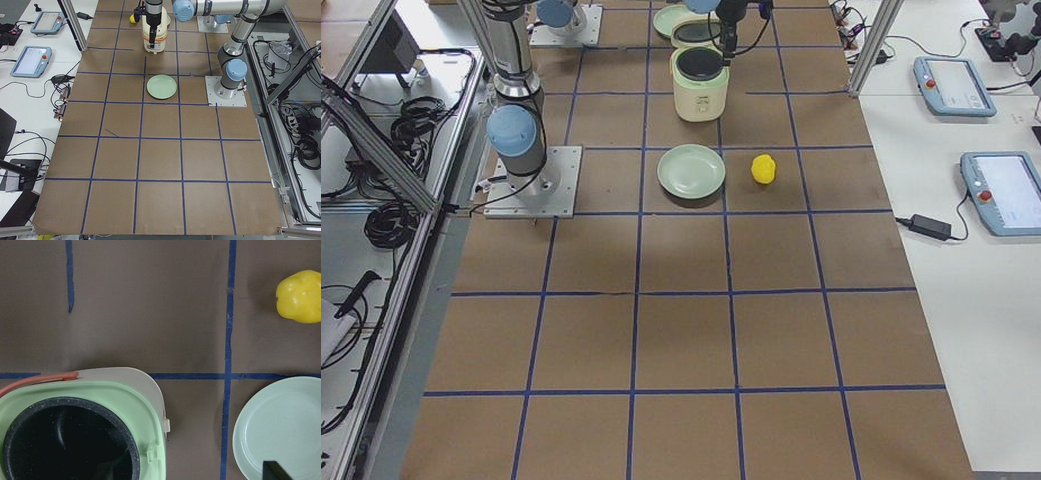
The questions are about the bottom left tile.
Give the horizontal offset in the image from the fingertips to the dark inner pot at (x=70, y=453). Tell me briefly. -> 15.0 centimetres to the left or so.
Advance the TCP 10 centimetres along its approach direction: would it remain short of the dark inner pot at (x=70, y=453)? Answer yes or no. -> Yes.
